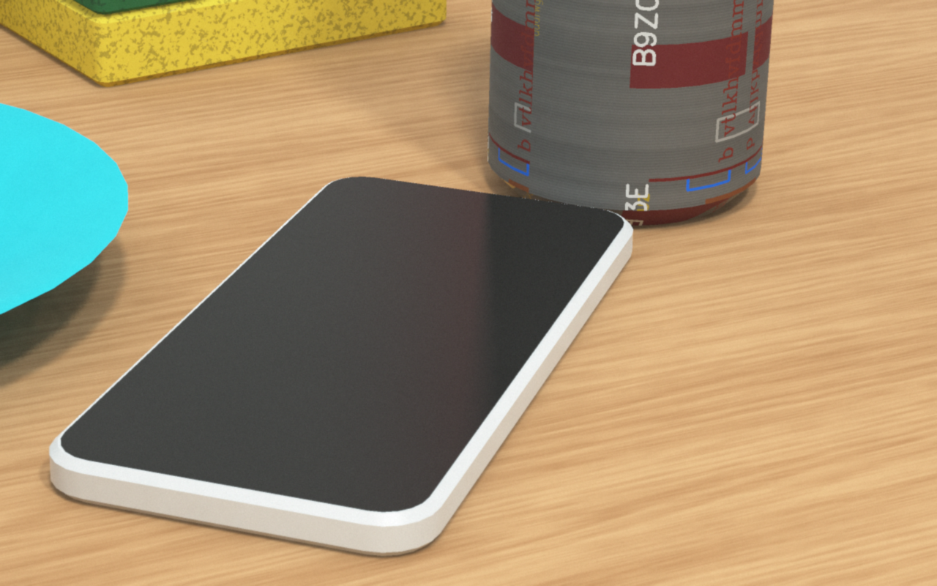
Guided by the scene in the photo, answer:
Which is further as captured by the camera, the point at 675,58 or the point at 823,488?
the point at 675,58

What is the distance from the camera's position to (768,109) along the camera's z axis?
614mm

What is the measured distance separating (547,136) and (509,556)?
150 millimetres

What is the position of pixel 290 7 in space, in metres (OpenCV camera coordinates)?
(-0.047, -0.075, 0.639)

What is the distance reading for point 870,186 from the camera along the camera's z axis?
566 mm

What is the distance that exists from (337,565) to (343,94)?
237 millimetres

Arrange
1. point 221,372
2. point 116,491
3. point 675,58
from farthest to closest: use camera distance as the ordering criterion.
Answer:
point 675,58 > point 221,372 > point 116,491

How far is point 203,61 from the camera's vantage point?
63.0cm

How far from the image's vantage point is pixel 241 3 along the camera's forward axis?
0.630m

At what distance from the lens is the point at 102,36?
61.1 cm

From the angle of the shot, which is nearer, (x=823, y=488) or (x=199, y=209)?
(x=823, y=488)

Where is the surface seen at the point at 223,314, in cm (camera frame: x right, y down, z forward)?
(-4.8, 0.4, 47.1)

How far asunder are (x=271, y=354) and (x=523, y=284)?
60 millimetres

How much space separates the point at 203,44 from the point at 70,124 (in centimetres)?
5.1

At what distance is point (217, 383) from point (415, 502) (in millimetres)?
57

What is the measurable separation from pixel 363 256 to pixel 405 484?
0.325ft

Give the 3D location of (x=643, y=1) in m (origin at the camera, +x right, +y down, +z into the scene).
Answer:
(0.037, -0.062, 0.513)

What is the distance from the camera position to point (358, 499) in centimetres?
40.4

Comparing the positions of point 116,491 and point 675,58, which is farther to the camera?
point 675,58

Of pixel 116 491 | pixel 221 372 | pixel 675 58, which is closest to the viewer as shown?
pixel 116 491

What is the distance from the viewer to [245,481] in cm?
40.9

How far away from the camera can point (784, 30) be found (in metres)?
0.676

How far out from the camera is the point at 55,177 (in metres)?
0.516
